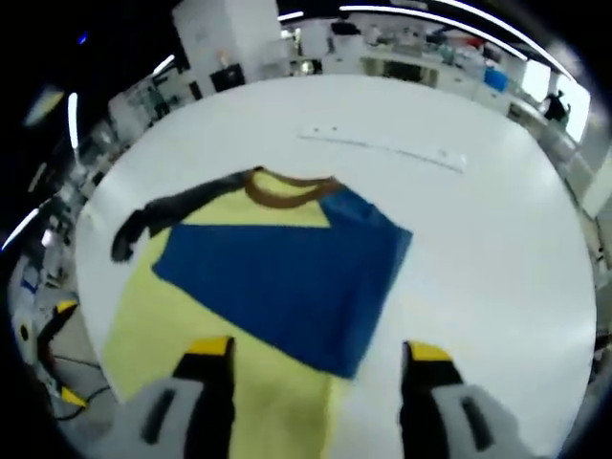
Question: camera to the long pale strip at <382, 147> distance pls
Answer: 28.7 centimetres

Question: Distance, the long pale strip at <382, 147> to the blue sleeve at <287, 276>?
Answer: 25.7 centimetres

Question: Is the collar at <282, 186> less than 20 centimetres away from where the picture was taken?
Answer: nope

Question: What's the camera's distance to the blue sleeve at <287, 276>?
Answer: 19.2 centimetres

Question: What distance is pixel <464, 329> from the camera at?
Answer: 14.1 centimetres

Question: Would you say pixel <373, 361> lies more than 30 centimetres from where the camera is?
Answer: nope

